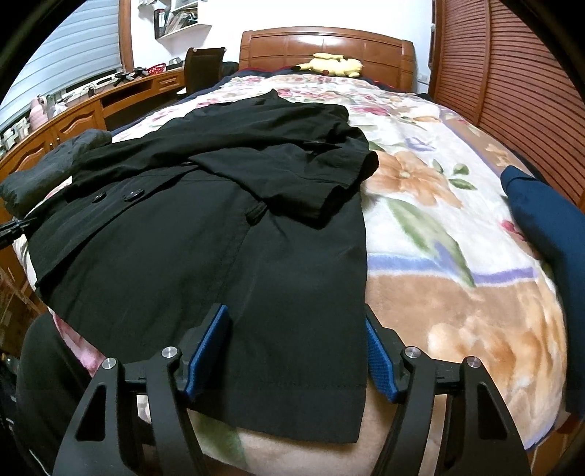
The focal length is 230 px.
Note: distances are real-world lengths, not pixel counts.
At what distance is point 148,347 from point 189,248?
0.239 feet

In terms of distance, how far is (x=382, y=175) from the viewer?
0.25 m

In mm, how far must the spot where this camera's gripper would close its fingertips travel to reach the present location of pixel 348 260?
48

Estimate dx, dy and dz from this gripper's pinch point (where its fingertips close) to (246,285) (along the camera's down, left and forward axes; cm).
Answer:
(-1.5, 2.9, 0.9)

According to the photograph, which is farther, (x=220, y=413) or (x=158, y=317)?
(x=158, y=317)

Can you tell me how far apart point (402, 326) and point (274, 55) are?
6.752 feet

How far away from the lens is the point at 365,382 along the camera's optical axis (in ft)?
0.30

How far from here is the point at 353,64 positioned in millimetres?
1327

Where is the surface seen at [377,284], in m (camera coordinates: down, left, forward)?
(0.023, -0.055, 0.144)

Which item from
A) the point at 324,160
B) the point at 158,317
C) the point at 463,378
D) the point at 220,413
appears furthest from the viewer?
the point at 324,160

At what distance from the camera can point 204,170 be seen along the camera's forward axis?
0.23m

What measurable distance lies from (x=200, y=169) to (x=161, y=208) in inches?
2.89

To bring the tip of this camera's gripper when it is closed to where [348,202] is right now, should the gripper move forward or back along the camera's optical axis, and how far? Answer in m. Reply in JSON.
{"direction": "forward", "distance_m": 0.056}

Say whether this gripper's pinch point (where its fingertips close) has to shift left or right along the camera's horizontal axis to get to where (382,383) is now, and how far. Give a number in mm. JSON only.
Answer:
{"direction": "right", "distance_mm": 32}

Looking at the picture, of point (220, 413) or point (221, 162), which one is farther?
point (221, 162)

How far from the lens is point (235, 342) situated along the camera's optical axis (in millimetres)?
112

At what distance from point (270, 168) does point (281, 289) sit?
0.415ft

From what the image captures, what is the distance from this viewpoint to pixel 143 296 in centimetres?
12.9

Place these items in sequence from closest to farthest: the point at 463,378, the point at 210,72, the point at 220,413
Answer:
the point at 463,378, the point at 220,413, the point at 210,72

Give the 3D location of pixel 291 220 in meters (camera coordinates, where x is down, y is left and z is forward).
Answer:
(-0.021, 0.001, 0.174)

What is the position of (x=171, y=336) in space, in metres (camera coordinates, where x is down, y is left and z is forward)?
(0.050, 0.070, 0.116)

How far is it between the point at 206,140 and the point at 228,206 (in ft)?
0.43

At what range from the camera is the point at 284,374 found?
9.9cm

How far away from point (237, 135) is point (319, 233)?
0.574ft

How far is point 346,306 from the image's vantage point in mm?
120

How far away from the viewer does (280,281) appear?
13.7 centimetres
